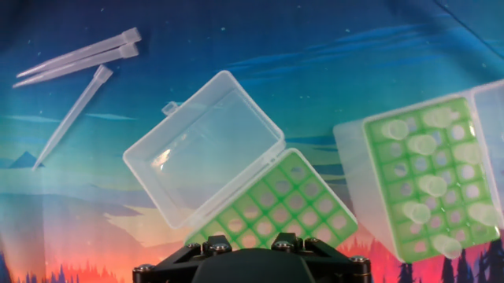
**Question:** Is the width of the dotted-grid holder @ (402, 165) above 36 millimetres? Reply YES or NO.
**Answer:** YES

**Question:** Give me the depth of the lid @ (216, 141). Answer in millimeters. No need to be exact. Write numbers in words.
**Answer:** four hundred twenty-four millimetres

